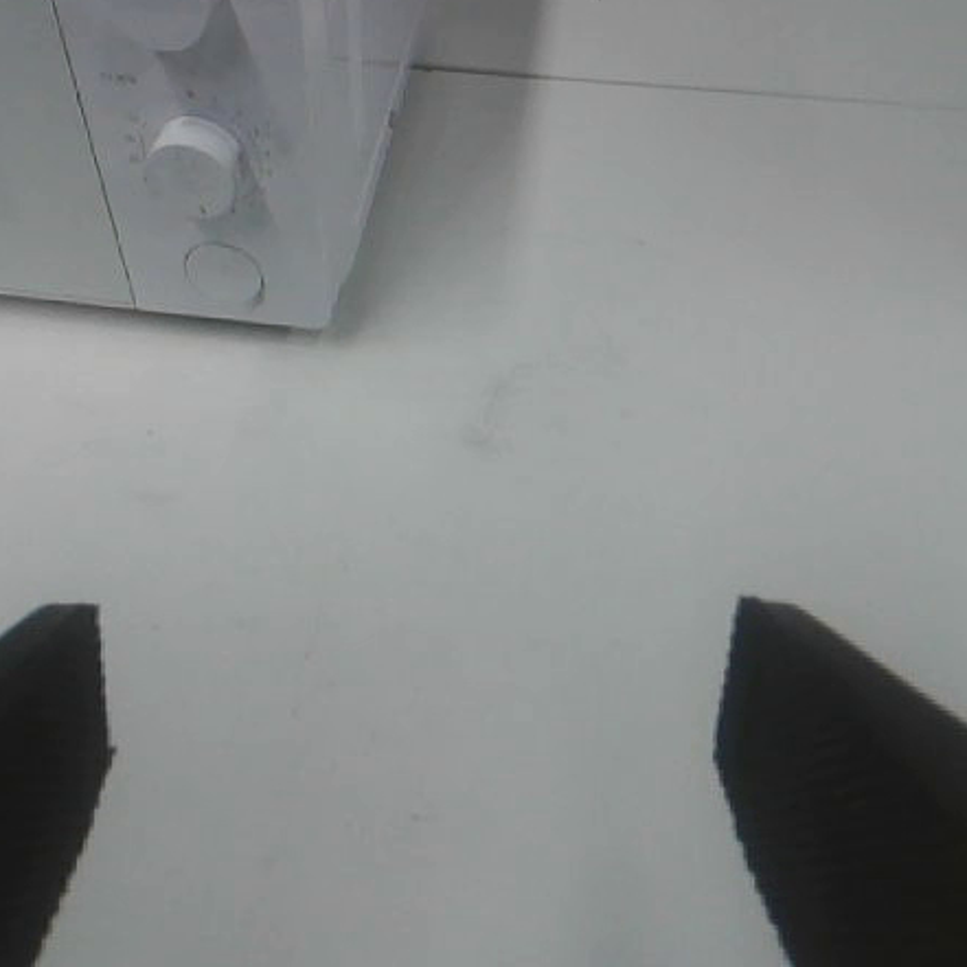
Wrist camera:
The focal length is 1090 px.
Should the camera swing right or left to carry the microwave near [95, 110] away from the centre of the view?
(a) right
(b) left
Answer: (a)
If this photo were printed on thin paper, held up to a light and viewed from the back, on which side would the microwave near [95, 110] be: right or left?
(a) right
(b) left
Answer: (a)
